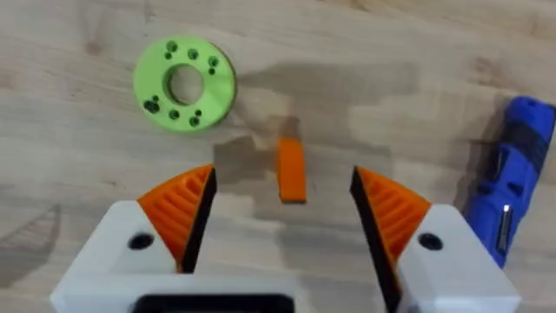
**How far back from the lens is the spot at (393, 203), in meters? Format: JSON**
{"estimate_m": 0.152}

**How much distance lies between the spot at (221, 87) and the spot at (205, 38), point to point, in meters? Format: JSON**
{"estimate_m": 0.034}

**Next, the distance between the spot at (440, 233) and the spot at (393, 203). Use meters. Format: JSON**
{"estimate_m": 0.030}

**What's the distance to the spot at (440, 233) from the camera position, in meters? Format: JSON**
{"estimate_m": 0.124}

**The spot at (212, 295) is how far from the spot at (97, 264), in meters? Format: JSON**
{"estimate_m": 0.044}

